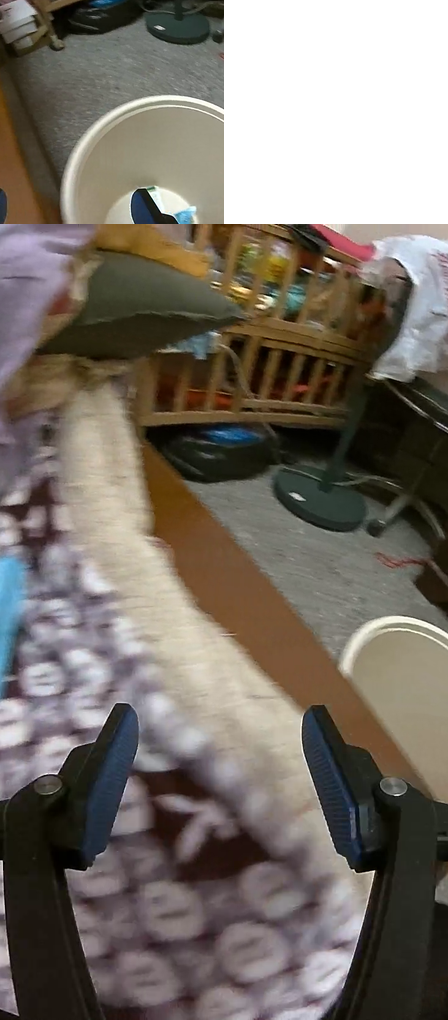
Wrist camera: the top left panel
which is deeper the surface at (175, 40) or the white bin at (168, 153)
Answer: the surface at (175, 40)
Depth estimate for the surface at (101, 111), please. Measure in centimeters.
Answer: 80.2 cm
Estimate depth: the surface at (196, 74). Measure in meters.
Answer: 0.867 m
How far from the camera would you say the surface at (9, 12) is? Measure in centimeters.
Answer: 103.0 cm
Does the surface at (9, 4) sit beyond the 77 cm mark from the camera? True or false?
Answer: true
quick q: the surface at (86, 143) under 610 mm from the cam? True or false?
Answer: true
